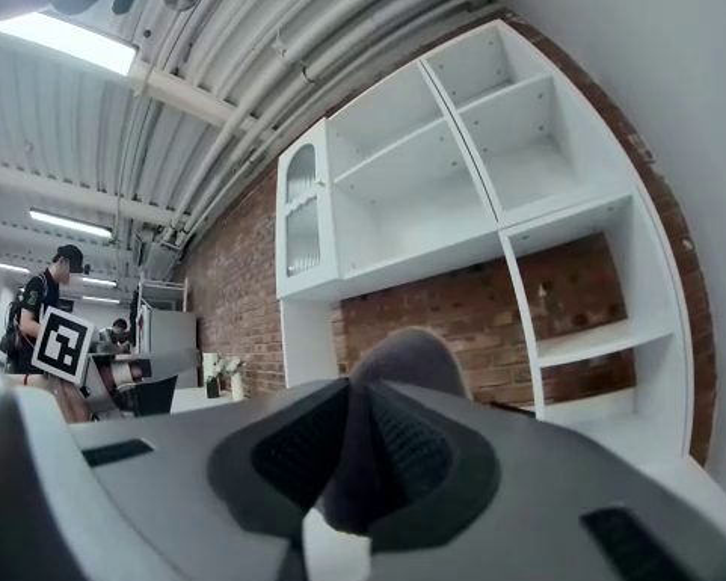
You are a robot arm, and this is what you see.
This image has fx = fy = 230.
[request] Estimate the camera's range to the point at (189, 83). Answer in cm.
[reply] Approx. 104.6 centimeters.
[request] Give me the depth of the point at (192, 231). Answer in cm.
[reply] Approx. 241.4 centimeters.
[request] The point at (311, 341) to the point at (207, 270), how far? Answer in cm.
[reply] Approx. 212.9 centimeters.
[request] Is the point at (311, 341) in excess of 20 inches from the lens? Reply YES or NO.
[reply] YES.
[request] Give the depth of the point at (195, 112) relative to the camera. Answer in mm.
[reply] Approx. 1167 millimeters.
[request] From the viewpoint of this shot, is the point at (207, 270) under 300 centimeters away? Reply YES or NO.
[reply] YES.
